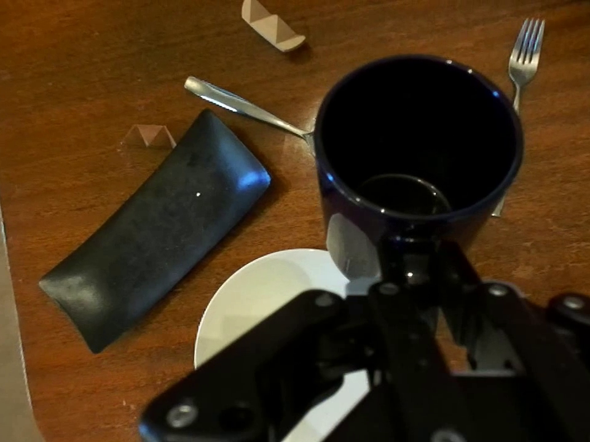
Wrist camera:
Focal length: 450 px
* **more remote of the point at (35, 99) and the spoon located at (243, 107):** The point at (35, 99)
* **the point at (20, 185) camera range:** 53.0 centimetres
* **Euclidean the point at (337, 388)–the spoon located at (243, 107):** 37.4 centimetres
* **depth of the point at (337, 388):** 12.3 centimetres
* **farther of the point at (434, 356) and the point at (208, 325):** The point at (208, 325)
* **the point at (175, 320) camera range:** 48.6 centimetres
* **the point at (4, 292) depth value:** 146.8 centimetres
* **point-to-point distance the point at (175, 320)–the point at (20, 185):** 23.4 centimetres
